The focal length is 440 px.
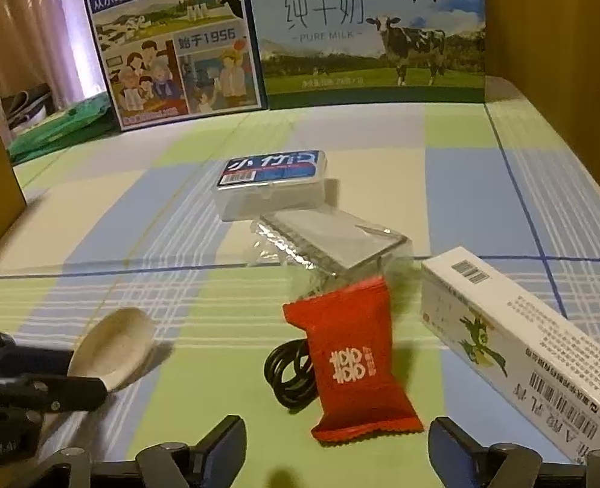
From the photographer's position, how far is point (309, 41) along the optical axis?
1.678 ft

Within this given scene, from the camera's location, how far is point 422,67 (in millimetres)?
503

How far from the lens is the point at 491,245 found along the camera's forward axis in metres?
0.281

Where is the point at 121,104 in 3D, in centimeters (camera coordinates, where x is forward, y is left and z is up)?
(59.2, 25.6, 20.6)

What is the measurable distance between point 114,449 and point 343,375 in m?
0.120

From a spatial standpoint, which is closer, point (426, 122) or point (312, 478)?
point (312, 478)

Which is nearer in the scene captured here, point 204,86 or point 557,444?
point 557,444

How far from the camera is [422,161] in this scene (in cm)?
39.2

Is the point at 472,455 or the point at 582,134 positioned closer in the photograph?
the point at 472,455

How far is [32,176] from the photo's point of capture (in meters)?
0.560

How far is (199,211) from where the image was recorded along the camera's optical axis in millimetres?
376

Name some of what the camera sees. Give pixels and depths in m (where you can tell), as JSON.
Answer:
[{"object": "red snack packet", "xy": [357, 365], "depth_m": 0.183}, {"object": "coiled black cable", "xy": [287, 377]}, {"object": "blue label", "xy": [283, 168], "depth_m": 0.344}, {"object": "white carton", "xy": [532, 346], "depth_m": 0.161}]

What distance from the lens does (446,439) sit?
0.336ft

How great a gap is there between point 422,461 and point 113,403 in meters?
0.161

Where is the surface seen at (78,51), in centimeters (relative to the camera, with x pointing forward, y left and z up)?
(146.2, 84.3, 76.1)

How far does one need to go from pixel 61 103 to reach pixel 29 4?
450 mm

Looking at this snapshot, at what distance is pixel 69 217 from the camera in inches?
16.67

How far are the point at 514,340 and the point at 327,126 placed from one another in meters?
0.369
